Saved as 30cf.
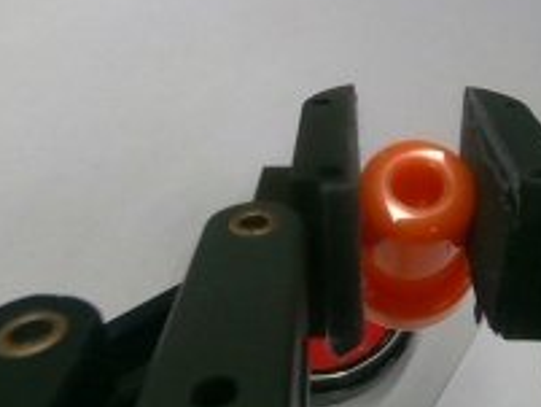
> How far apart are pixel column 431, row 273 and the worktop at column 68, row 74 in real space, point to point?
About 18.7 cm.
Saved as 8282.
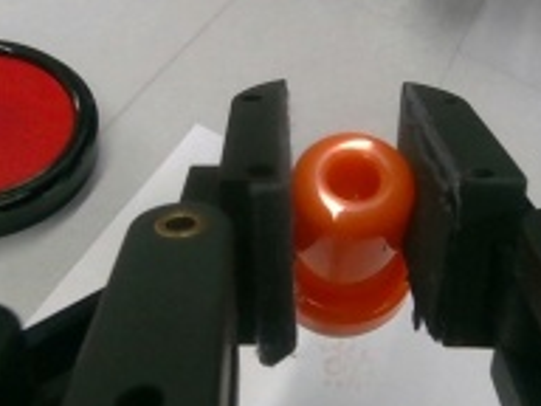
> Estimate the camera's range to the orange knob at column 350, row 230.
Looks like 9.3 cm.
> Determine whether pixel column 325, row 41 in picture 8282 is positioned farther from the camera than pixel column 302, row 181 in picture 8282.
Yes
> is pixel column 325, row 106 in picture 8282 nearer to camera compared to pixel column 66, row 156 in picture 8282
No
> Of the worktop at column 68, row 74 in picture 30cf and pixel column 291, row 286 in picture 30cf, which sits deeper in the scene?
The worktop at column 68, row 74 in picture 30cf, I'd say.
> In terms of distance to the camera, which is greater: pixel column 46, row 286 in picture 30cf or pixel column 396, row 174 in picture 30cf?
Farther: pixel column 46, row 286 in picture 30cf
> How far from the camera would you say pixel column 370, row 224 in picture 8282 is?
I'd estimate 9.3 cm.
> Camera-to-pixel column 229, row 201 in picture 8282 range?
7.9 cm.
